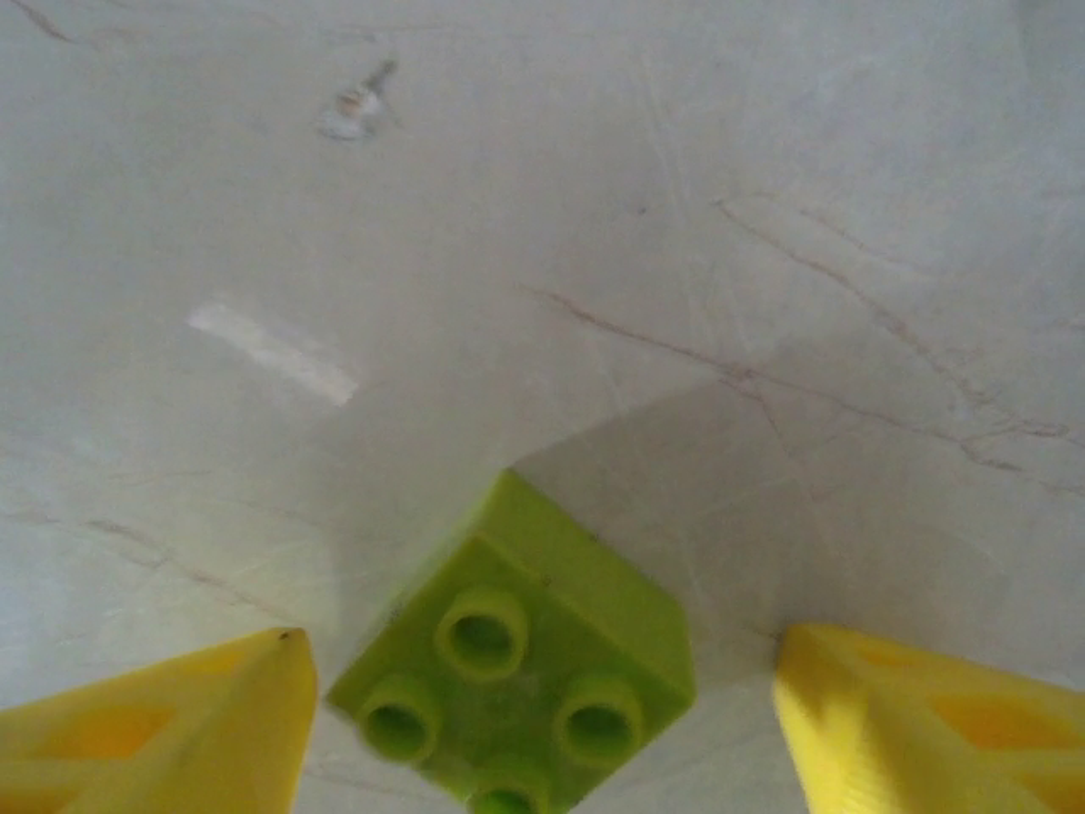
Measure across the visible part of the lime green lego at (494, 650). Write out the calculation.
True span ≈ 2.9 cm
Edges: (418, 590), (630, 759)
Apparent span = √((630 - 418)² + (759 - 590)²) = 271 px
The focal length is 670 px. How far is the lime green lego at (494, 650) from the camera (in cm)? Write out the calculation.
Distance from the camera = focal length × true span / apparent span = 670 × 2.9 / 271 = 7.2 cm
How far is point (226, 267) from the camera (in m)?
0.085
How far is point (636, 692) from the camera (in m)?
0.072
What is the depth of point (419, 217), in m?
0.080
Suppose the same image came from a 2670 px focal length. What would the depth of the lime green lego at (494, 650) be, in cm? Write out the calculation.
Distance from the camera = focal length × true span / apparent span = 2670 × 2.9 / 271 = 28.6 cm
